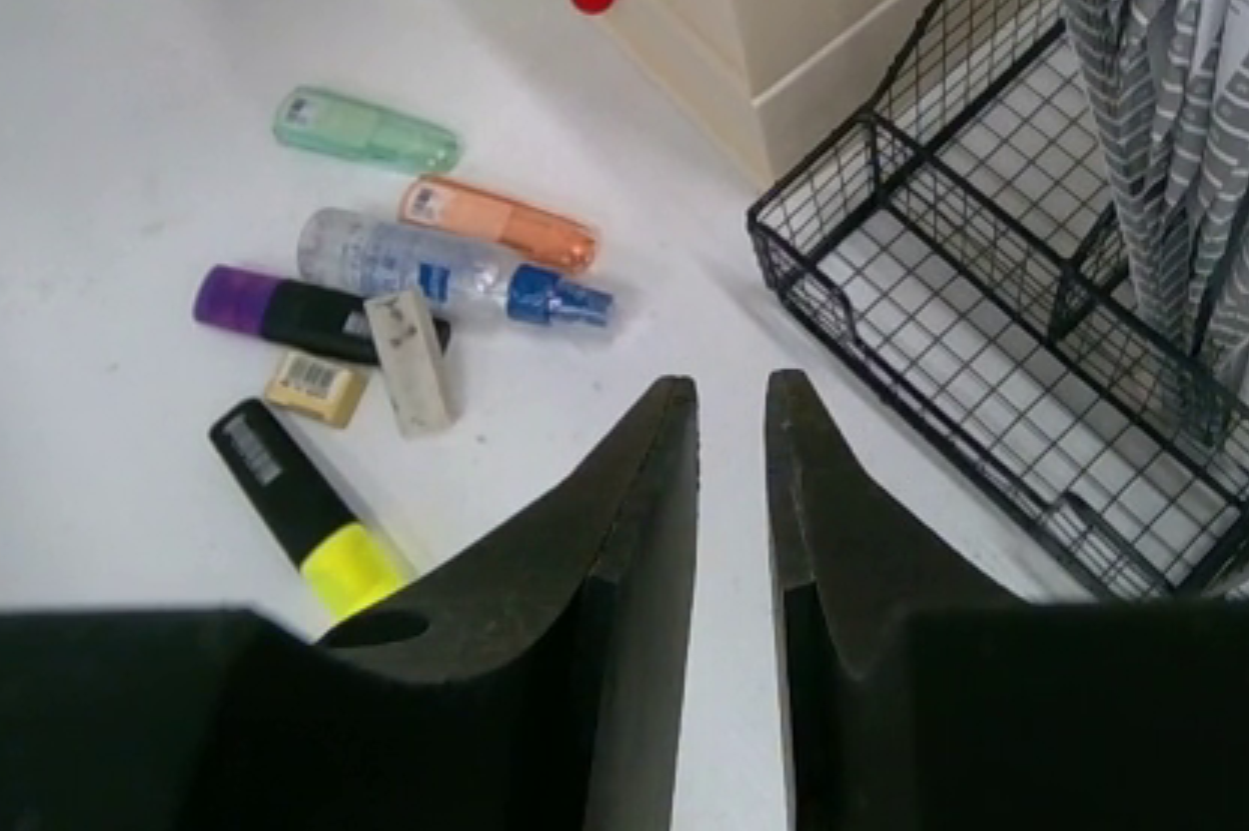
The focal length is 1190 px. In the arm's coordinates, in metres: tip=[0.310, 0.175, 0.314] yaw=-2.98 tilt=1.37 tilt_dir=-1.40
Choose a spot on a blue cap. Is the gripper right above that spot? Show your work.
Blue cap: at (544, 298)
Where the gripper would land: (825, 700)
Gap right in the image ≈ -0.103 m
Gap up in the image ≈ 0.143 m
Image right, in the arm's axes = (cos(yaw), sin(yaw)) = (cos(-2.98), sin(-2.98)) = (-0.987, -0.161)
Image up, in the arm's axes = (-sin(yaw), cos(yaw)) = (0.161, -0.987)
Move = gap right × image right + gap up × image up = -0.103 × (-0.987, -0.161) + 0.143 × (0.161, -0.987) = (0.125, -0.125) m
New position = tip + move = (0.310, 0.175) + (0.125, -0.125) = (0.435, 0.050) m
Distance to move = √(0.125² + (-0.125)²) = 0.177 m
Lined up (within 0.02 m)? 0.177 ≥ 0.02, so no
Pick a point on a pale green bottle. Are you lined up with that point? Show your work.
Pale green bottle: at (331, 124)
Where the gripper would land: (825, 700)
Gap right in the image ≈ -0.206 m
Gap up in the image ≈ 0.235 m
Image right, in the arm's axes = (cos(yaw), sin(yaw)) = (cos(-2.98), sin(-2.98)) = (-0.987, -0.161)
Image up, in the arm's axes = (-sin(yaw), cos(yaw)) = (0.161, -0.987)
Move = gap right × image right + gap up × image up = -0.206 × (-0.987, -0.161) + 0.235 × (0.161, -0.987) = (0.241, -0.199) m
New position = tip + move = (0.310, 0.175) + (0.241, -0.199) = (0.551, -0.024) m
Distance to move = √(0.241² + (-0.199)²) = 0.313 m
Lined up (within 0.02 m)? 0.313 ≥ 0.02, so no
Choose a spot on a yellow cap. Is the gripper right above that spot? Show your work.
Yellow cap: at (352, 568)
Where the gripper would land: (825, 700)
Gap right in the image ≈ -0.169 m
Gap up in the image ≈ 0.046 m
Image right, in the arm's axes = (cos(yaw), sin(yaw)) = (cos(-2.98), sin(-2.98)) = (-0.987, -0.161)
Image up, in the arm's axes = (-sin(yaw), cos(yaw)) = (0.161, -0.987)
Move = gap right × image right + gap up × image up = -0.169 × (-0.987, -0.161) + 0.046 × (0.161, -0.987) = (0.174, -0.018) m
New position = tip + move = (0.310, 0.175) + (0.174, -0.018) = (0.484, 0.157) m
Distance to move = √(0.174² + (-0.018)²) = 0.175 m
Lined up (within 0.02 m)? 0.175 ≥ 0.02, so no
